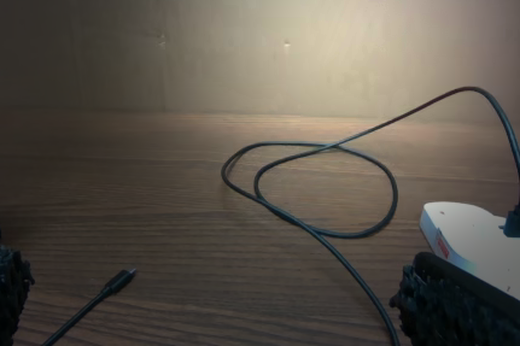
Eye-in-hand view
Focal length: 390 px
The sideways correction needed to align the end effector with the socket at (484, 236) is 21.0 cm to the right.
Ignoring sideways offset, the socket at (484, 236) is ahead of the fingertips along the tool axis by 17.5 cm.
